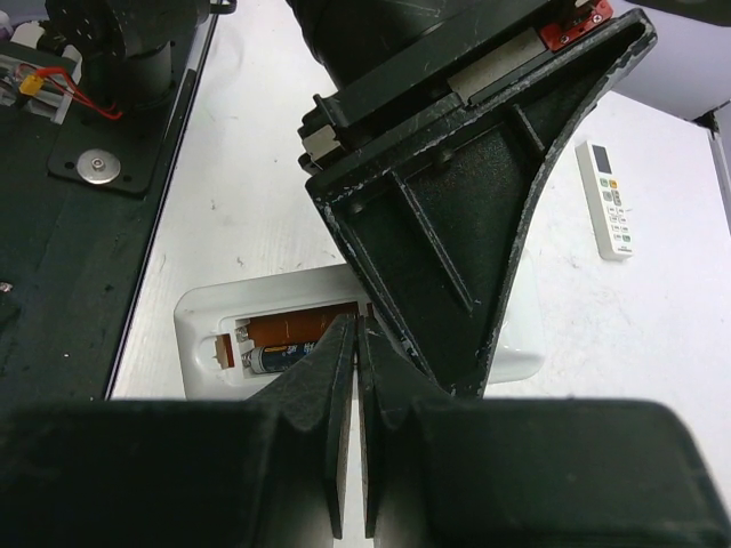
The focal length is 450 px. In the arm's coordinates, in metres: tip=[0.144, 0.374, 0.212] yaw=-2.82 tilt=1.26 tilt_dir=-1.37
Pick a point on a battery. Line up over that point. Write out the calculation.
Battery: at (265, 359)
Going straight down, the gripper lands at: (354, 329)
Error right in the picture ≈ -0.025 m
Error up in the picture ≈ -0.008 m
Picture right, in the arm's axes = (cos(yaw), sin(yaw)) = (cos(-2.82), sin(-2.82)) = (-0.949, -0.316)
Picture up, in the arm's axes = (-sin(yaw), cos(yaw)) = (0.316, -0.949)
Move = error right · picture right + error up · picture up = -0.025 · (-0.949, -0.316) + (-0.008) · (0.316, -0.949) = (0.021, 0.015) m
New position = tip + move = (0.144, 0.374) + (0.021, 0.015) = (0.165, 0.389) m
Length of the move = √(0.021² + 0.015²) = 0.026 m
Lined up before the move (within 0.02 m)? 0.026 ≥ 0.02, so no
